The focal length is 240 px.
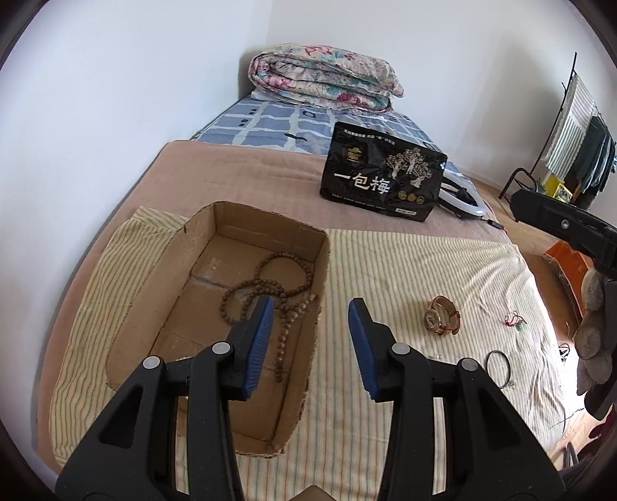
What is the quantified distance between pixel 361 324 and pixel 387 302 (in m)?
0.24

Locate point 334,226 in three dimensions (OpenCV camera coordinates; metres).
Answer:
(0.042, -0.028, 0.402)

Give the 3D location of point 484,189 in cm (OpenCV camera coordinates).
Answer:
(150.6, -46.5, 160.7)

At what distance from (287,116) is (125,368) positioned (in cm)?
91.7

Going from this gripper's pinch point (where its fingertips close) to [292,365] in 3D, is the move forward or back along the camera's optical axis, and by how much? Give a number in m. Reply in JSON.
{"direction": "forward", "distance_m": 0.096}

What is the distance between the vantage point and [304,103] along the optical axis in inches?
38.95

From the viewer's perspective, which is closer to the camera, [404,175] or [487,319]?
[487,319]

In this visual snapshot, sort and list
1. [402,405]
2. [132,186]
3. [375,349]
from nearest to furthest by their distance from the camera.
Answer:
[402,405]
[375,349]
[132,186]

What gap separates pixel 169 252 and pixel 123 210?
0.22m

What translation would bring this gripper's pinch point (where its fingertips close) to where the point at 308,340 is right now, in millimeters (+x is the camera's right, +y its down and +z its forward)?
(0, 58, 82)

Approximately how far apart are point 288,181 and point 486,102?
1.87 metres

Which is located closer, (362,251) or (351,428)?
(351,428)

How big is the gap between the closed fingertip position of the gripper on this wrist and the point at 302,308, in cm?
15.2

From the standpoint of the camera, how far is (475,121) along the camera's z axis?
1.35m

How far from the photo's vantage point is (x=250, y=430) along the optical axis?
17.3 centimetres

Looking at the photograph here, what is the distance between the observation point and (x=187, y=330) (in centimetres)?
23.0

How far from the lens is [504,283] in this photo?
0.38m

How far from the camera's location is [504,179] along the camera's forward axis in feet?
5.45

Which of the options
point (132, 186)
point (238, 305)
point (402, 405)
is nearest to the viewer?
point (402, 405)

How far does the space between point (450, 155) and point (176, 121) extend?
192.6 cm

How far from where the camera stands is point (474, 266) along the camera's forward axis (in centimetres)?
39.2

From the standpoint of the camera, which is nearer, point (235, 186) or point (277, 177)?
point (235, 186)

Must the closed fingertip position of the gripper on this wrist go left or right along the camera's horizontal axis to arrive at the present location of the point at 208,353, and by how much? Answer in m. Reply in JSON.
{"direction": "left", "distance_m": 0.036}

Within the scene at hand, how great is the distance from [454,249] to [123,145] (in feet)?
2.26

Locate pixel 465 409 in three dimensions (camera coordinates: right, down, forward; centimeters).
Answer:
(4.5, 4.8, 4.5)

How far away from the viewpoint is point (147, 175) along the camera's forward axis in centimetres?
40.6

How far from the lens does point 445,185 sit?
0.62m
